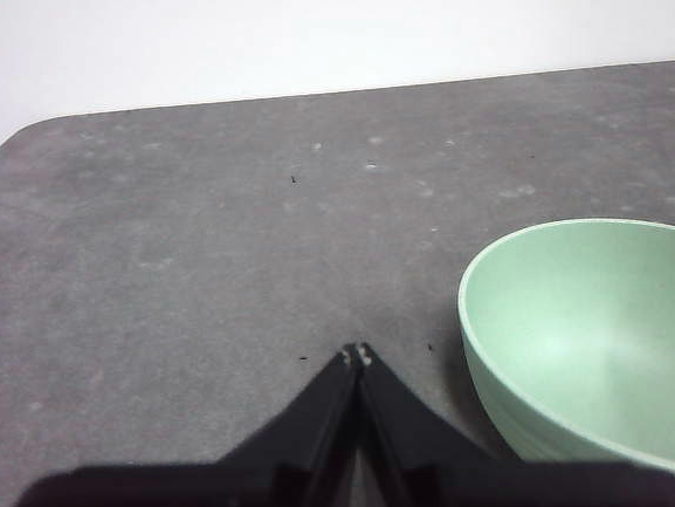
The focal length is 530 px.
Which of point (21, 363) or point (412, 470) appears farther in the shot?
point (21, 363)

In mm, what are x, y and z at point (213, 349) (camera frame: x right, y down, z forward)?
(-73, 57, 318)

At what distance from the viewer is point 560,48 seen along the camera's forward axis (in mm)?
758

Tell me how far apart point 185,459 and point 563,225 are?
0.217 metres

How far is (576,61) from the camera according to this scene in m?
0.770

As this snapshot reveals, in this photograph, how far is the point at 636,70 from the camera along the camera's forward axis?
74.3 centimetres

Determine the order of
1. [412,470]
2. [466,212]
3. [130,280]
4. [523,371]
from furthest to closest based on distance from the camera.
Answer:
[466,212] > [130,280] > [523,371] > [412,470]

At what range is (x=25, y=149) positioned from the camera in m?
0.643

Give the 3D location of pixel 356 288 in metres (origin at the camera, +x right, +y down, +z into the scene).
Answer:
(0.013, 0.024, 0.359)

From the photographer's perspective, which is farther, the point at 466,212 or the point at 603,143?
the point at 603,143

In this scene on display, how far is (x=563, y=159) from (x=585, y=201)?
0.089m

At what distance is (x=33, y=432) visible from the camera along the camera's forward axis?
0.905 ft

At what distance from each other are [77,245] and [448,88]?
0.525 m

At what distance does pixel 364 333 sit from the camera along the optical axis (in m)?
0.320

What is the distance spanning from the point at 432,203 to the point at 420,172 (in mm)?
64

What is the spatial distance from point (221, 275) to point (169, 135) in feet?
1.089

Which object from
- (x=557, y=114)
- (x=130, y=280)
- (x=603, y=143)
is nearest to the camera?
(x=130, y=280)

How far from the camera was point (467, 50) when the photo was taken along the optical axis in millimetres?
747

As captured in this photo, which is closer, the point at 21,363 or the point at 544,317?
the point at 544,317

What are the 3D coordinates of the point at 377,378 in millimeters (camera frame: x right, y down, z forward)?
(8, 26, 109)

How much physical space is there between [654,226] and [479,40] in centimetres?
56.1

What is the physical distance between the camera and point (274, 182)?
515mm

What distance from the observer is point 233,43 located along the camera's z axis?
2.337 ft
